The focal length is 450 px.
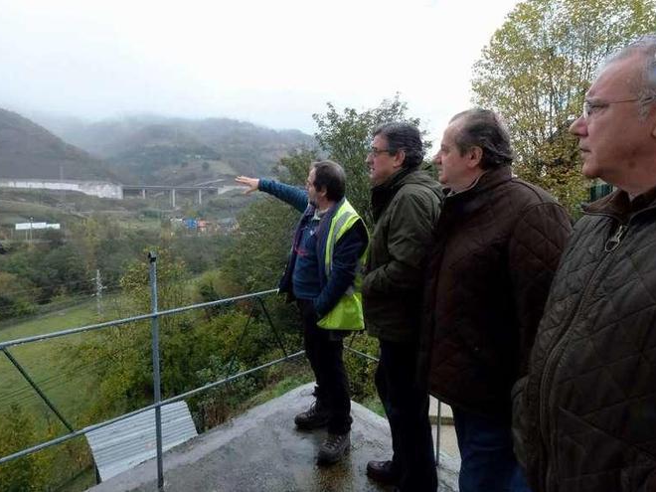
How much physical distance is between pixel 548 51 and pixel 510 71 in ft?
4.20

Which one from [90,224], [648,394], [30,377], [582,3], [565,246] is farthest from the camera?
[90,224]

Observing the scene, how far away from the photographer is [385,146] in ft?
7.25

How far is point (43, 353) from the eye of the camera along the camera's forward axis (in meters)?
31.6

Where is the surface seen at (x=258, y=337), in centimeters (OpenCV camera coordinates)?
(-326, 427, 2077)

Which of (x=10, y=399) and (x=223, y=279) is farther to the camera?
(x=223, y=279)

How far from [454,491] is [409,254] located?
1.63 m

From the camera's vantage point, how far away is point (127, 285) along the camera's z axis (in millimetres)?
30267

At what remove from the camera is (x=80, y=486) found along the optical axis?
20735 millimetres

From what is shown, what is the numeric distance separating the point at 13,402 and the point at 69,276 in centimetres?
1758

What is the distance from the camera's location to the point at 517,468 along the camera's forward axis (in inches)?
69.1

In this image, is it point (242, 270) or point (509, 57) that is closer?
point (509, 57)

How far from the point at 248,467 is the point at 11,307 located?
4043cm

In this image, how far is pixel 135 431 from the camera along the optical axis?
5.71 m

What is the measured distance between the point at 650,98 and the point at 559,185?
15.0 m

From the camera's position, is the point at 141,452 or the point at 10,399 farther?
the point at 10,399

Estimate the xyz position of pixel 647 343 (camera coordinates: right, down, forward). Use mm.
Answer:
(601, 184, 893)

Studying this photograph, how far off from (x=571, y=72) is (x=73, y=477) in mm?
28344

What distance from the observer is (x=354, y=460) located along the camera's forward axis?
2901mm

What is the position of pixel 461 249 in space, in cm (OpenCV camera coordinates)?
(47, 1, 165)

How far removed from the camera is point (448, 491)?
8.72 ft

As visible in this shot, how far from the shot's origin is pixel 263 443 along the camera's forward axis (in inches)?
121

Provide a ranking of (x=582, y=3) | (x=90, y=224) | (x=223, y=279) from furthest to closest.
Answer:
(x=90, y=224) → (x=223, y=279) → (x=582, y=3)
